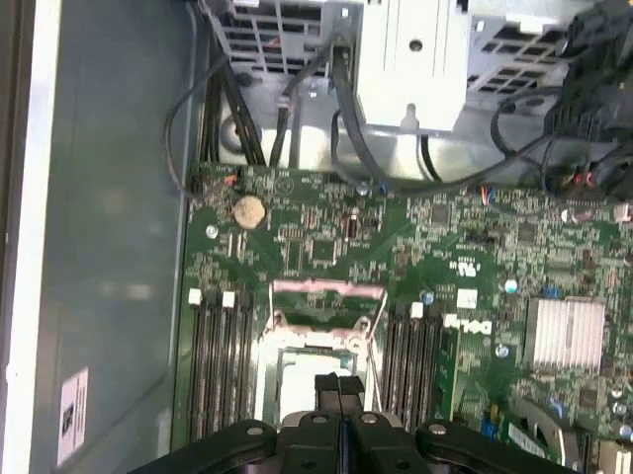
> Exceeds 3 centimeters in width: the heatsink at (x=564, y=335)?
yes
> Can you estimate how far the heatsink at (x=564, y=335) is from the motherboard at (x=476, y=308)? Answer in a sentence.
Taking depth into account, the motherboard at (x=476, y=308) and the heatsink at (x=564, y=335) are 5.8 centimeters apart.
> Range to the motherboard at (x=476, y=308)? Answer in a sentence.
The camera is separated from the motherboard at (x=476, y=308) by 25.9 centimeters.
